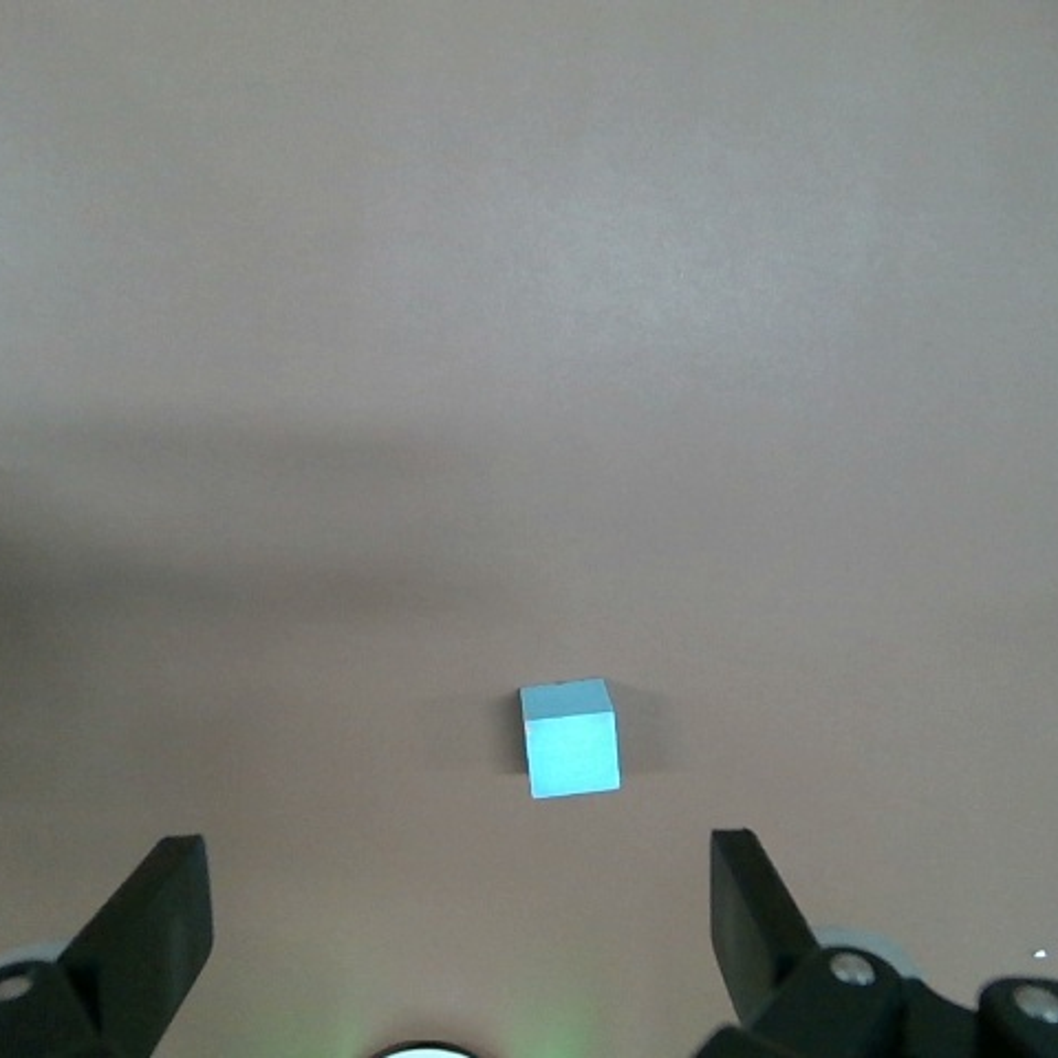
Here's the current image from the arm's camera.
What's the light-blue cube at (569, 739)'s width? 0.065 meters.
Find the depth of the light-blue cube at (569, 739). 0.585 meters.
